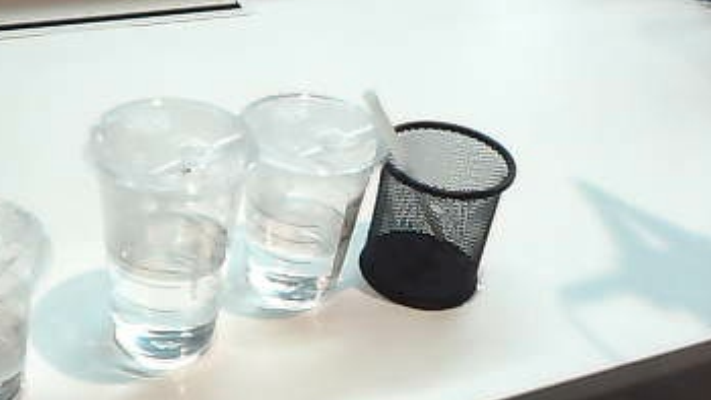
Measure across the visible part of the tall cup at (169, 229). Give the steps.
Physical size ≈ 16.5 cm
Edge pixels: (169, 98), (169, 368)
Size in pixels = 368 - 98 = 270 px
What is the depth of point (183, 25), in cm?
96.1
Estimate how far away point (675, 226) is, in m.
0.74
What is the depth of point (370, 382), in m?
0.57
